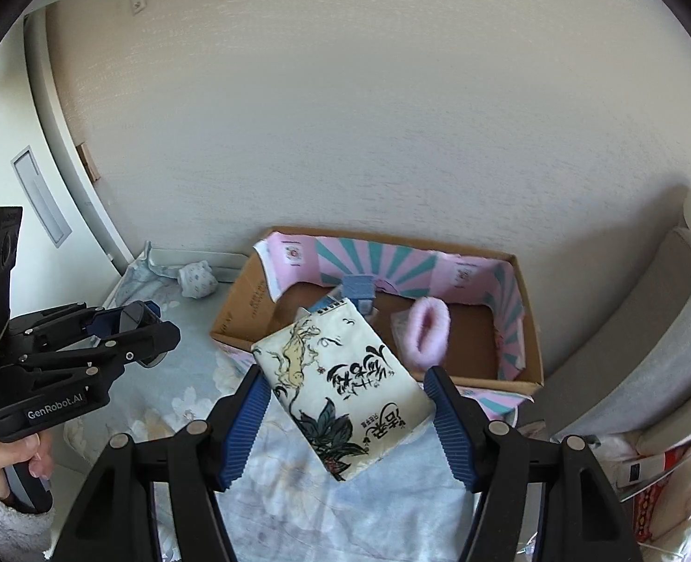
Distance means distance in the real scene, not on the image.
the spot at (150, 247) / the spot at (419, 504) distance: 57.0 centimetres
more distant of the soft tissue pack at (343, 395) / the cardboard box at (529, 348): The cardboard box
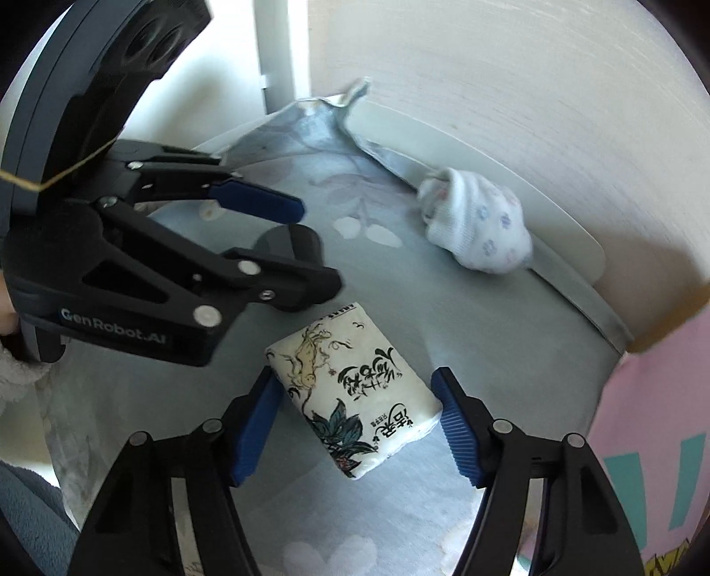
the white tissue pack at (353, 390) / the spot at (274, 331) distance: 5.4 centimetres
more distant of the white tissue pack at (353, 390) / the spot at (514, 107): The spot at (514, 107)
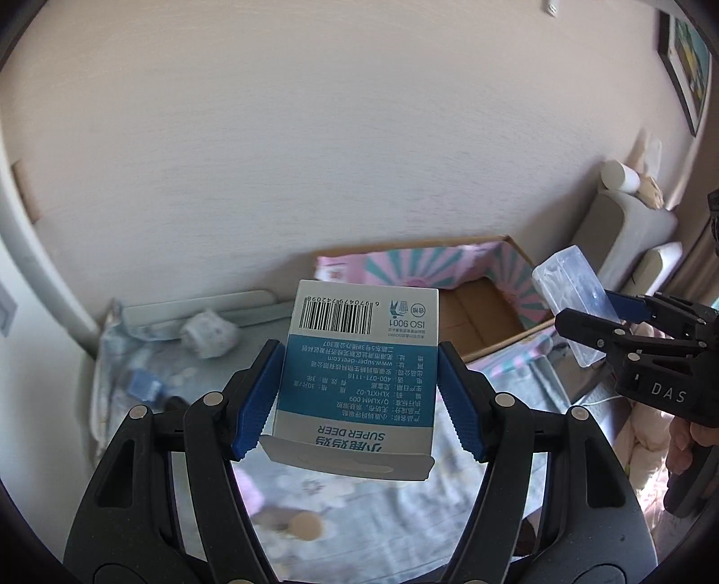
the carton at (360, 360) / the spot at (254, 487) distance: 23.6 centimetres
more distant of the carton at (360, 360) / the spot at (384, 191): The spot at (384, 191)
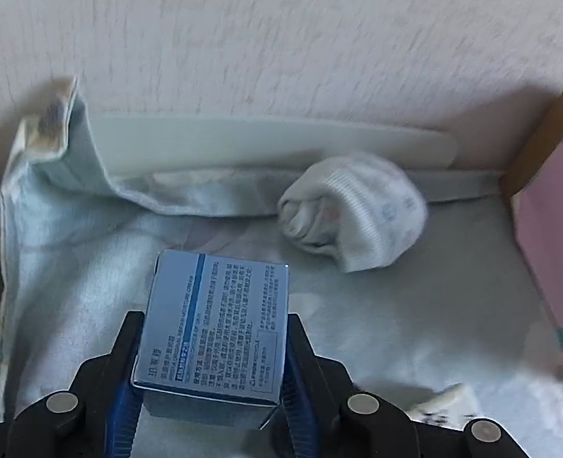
the spot at (432, 282) / the blue box at (217, 331) distance: 16.8 centimetres
more distant of the spot at (432, 282) / the blue box at (217, 331): The spot at (432, 282)
